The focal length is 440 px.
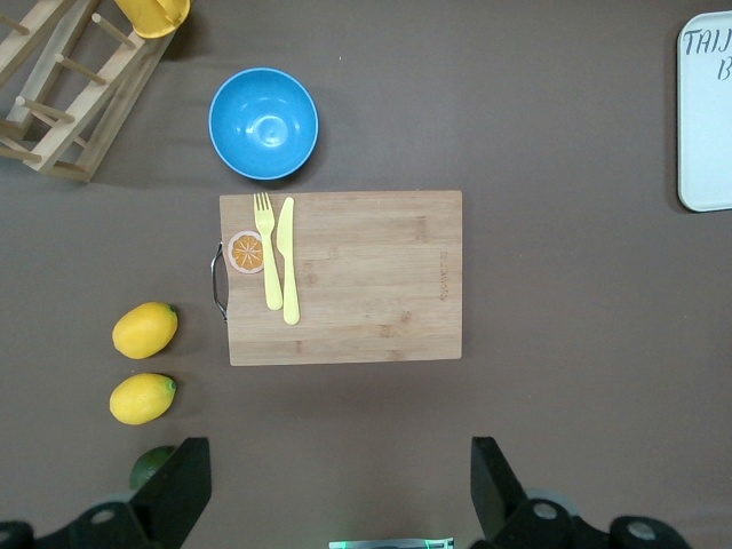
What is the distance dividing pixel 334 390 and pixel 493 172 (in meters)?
0.383

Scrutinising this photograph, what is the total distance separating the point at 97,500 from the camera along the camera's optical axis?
0.646 m

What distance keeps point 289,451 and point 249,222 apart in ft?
1.105

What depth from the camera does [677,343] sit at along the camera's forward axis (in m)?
0.656

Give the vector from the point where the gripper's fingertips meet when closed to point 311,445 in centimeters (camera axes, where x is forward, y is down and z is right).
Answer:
(48.6, 18.2, -7.5)

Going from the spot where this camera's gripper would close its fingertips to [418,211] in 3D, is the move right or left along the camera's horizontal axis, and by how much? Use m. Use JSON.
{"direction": "right", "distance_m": 0.076}

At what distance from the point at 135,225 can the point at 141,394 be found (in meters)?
0.226

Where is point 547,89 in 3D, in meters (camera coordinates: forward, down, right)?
(0.606, -0.261, 0.244)

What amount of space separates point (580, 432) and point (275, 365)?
1.537 ft

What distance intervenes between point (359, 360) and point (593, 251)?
1.214 feet

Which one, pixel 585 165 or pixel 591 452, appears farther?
pixel 591 452

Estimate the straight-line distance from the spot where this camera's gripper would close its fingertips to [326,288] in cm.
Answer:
45.1

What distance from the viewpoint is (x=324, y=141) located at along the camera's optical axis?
1.971ft

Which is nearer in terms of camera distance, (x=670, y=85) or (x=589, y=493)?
(x=670, y=85)

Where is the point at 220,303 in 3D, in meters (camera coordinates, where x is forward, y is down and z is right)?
(0.617, 0.034, -0.209)

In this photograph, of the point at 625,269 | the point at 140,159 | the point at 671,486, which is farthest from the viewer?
the point at 671,486

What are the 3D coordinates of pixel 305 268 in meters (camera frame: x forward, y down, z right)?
(0.605, -0.015, -0.087)

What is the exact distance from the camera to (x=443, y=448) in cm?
66.0

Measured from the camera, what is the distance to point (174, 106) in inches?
23.10

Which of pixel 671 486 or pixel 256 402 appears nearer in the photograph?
pixel 256 402

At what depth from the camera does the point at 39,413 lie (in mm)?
628

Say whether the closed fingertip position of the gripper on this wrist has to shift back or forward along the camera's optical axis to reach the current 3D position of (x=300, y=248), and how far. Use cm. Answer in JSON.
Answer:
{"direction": "forward", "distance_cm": 43.7}

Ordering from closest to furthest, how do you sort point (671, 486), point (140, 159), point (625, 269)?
point (140, 159) < point (625, 269) < point (671, 486)

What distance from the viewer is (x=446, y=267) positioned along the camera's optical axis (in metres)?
0.614

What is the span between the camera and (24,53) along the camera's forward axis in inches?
19.79

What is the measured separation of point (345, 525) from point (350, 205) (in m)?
0.479

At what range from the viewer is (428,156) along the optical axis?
609 millimetres
